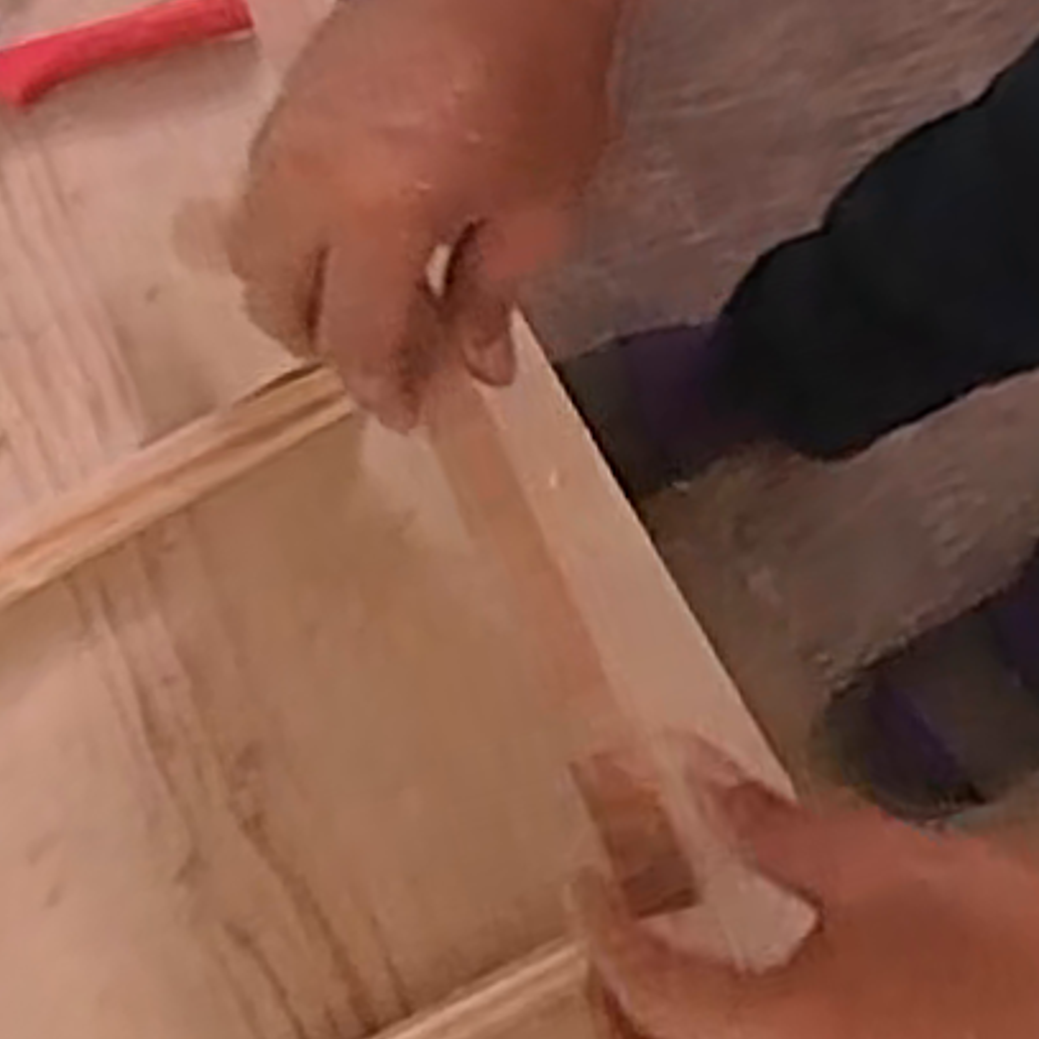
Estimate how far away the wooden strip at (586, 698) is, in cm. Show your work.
Edge pixels: (430, 391), (771, 968)
Real size ~ 19.0 cm
Size in the image = sqrt((771 - 430)**2 + (968 - 391)**2) = 670 px
Focal length ~ 1890 px
Depth = focal length * real size / size in the image = 1890 * 19.0 / 670 = 53.6 cm
